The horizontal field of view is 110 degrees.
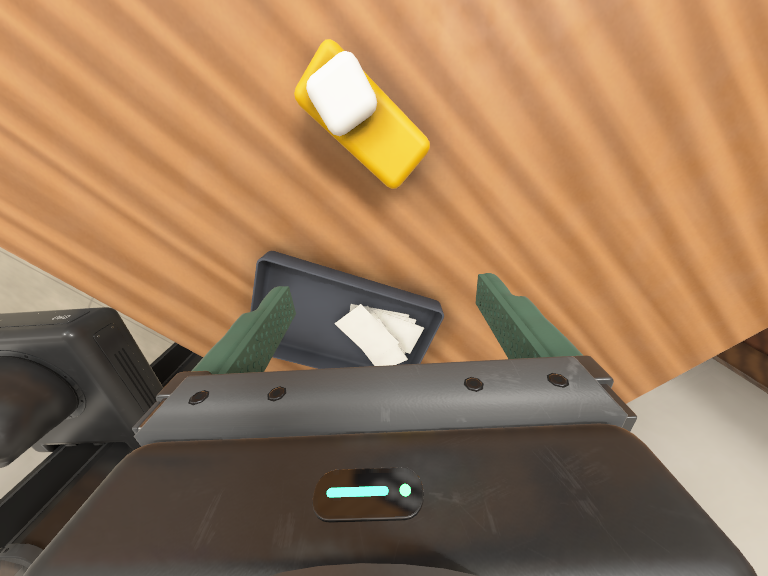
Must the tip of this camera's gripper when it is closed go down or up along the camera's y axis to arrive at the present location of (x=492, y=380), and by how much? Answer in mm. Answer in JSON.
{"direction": "down", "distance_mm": 20}

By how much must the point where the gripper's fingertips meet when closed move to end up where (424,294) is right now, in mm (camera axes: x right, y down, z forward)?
(60, 6, 238)

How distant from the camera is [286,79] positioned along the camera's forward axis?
0.942 ft

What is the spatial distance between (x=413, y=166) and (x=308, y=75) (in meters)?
0.121

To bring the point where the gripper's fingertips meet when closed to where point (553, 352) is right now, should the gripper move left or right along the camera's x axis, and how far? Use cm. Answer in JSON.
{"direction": "right", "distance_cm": 5.9}

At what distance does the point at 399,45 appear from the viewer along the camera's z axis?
27.3 centimetres

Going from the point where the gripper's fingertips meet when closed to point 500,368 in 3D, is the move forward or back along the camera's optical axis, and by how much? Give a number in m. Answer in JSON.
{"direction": "back", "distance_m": 0.092}

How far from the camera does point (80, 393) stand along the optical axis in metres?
0.475

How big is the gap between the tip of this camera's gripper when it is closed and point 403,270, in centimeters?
22.4

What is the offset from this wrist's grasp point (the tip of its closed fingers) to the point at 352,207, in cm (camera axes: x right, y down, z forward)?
(-4.0, -10.7, 18.2)

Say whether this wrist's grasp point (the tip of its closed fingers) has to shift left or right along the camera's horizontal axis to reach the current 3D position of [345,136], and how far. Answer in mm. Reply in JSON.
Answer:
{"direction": "left", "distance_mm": 36}

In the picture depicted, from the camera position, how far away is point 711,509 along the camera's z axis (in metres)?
0.781

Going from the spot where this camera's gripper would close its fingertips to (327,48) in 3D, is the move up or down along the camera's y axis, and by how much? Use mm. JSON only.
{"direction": "up", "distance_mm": 207}

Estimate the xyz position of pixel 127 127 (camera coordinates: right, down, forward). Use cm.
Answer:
(-29.3, -18.3, 30.9)

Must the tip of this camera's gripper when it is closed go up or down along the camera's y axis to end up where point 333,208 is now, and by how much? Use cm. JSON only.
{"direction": "up", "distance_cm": 10.6}

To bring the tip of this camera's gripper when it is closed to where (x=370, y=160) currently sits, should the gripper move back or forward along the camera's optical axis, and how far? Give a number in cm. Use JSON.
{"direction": "forward", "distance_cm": 10.3}

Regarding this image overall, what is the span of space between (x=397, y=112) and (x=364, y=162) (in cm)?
5.3

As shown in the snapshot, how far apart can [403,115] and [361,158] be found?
0.054 m

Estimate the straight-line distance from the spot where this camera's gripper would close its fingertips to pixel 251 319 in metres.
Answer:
0.073

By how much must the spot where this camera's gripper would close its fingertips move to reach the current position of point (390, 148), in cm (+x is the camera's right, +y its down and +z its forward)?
(0.7, -13.9, 9.8)
